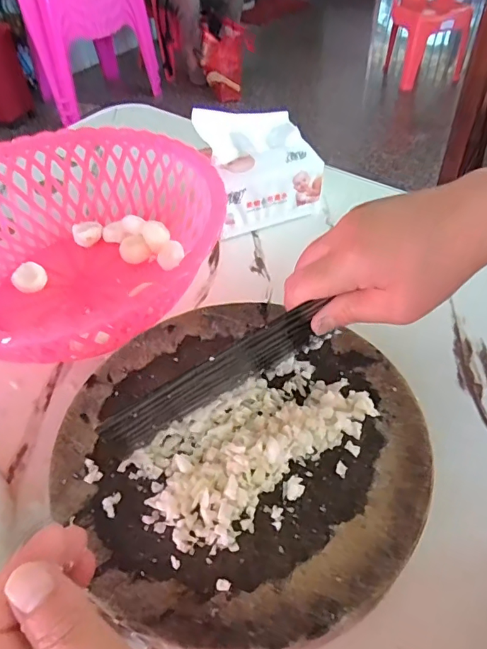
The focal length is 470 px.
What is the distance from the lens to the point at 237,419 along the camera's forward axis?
0.327 m

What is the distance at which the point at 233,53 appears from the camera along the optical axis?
95.03 inches

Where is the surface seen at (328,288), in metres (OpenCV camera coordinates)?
(0.051, -0.021, 0.277)

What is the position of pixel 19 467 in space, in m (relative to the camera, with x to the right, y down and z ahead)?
(-0.174, 0.112, 0.367)

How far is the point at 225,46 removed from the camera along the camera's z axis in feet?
7.976

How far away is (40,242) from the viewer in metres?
0.535

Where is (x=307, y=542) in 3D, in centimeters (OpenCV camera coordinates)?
(3.9, 13.1, 27.6)

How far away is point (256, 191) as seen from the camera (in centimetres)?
51.1

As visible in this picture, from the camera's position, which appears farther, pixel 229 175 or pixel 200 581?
pixel 229 175

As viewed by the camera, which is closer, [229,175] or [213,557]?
[213,557]

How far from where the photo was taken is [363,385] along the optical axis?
13.75 inches

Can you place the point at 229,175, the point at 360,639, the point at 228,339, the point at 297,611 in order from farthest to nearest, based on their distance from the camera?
1. the point at 229,175
2. the point at 228,339
3. the point at 360,639
4. the point at 297,611

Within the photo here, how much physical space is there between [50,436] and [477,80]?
1.094 meters

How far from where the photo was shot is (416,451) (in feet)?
1.019

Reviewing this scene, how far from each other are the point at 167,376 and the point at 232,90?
2447 mm

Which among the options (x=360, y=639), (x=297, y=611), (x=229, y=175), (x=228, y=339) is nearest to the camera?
(x=297, y=611)

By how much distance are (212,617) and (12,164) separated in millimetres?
483

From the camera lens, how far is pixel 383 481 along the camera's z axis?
298 millimetres

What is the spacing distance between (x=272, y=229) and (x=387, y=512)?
1.154ft

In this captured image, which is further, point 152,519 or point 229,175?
point 229,175

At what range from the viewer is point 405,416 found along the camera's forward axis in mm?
328

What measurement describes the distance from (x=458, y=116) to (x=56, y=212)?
3.107ft

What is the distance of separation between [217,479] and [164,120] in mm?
670
